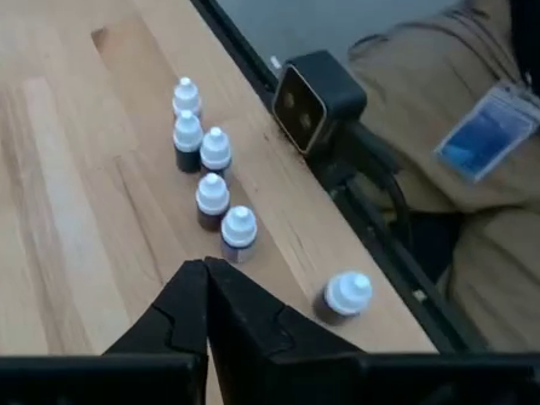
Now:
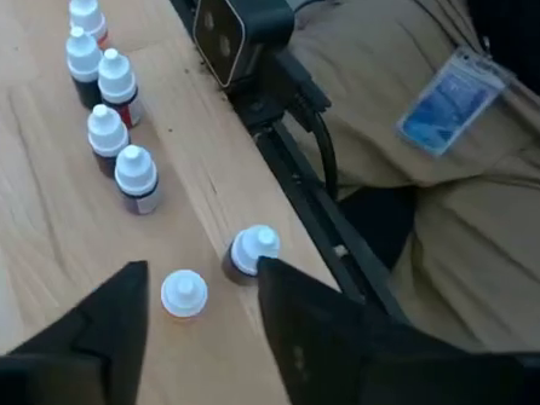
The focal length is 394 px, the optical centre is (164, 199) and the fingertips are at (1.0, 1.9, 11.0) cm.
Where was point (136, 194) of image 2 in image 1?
[238, 245]
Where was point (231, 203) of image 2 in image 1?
[316, 253]
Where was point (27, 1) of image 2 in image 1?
[127, 85]
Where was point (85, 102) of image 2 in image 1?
[181, 166]
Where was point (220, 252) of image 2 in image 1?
[310, 295]
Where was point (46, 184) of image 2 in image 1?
[153, 238]
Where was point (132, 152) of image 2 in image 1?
[241, 212]
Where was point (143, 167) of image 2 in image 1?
[249, 223]
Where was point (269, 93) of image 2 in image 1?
[342, 157]
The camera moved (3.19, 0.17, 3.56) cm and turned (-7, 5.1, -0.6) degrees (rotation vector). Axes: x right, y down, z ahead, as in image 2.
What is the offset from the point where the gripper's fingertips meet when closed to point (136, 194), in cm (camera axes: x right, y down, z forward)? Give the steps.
Match in image 1: (238, 245)
Lens distortion: small
With the camera's turn undone = (238, 245) rotated by (7, -5.1, 0.6) degrees = (202, 197)
Disparity in x = 202 - 136 = 66 px
Pixels from centre = 202 - 164 = 38 px
Depth = (focal length × move right - pixels from centre × move ahead) / disparity = (394 × 3.19 - 38 × 3.56) / 66 = (1256.86 - 135.28) / 66 = 1121.58 / 66 = 17.0 cm
Right of the camera = (x - centre x) × depth / focal length = (136 - 164) × 17.0 / 394 = -1.2 cm
Down from the camera = (y - centre y) × depth / focal length = (194 - 199) × 17.0 / 394 = -0.2 cm
Offset = (right, down, depth) - fingertips = (-1.2, -0.2, 17.0) - (1.0, 1.9, 11.0) = (-2.2, -2.1, 6.0) cm
Between the fingers? no
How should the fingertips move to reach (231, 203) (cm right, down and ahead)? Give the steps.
Match in image 1: (316, 253)
Lens distortion: small
With the camera's turn undone = (316, 253) rotated by (7, -5.1, 0.6) degrees = (275, 205)
Disparity in x = 275 - 231 = 44 px
Pixels from centre = 275 - 164 = 111 px
Depth = (focal length × move right - pixels from centre × move ahead) / disparity = (394 × 3.19 - 111 × 3.56) / 44 = (1256.86 - 395.16) / 44 = 861.7 / 44 = 19.6 cm
Right of the camera = (x - centre x) × depth / focal length = (231 - 164) × 19.6 / 394 = 3.3 cm
Down from the camera = (y - centre y) × depth / focal length = (203 - 199) × 19.6 / 394 = 0.2 cm
Offset = (right, down, depth) - fingertips = (3.3, 0.2, 19.6) - (1.0, 1.9, 11.0) = (2.3, -1.7, 8.6) cm
Between the fingers? no
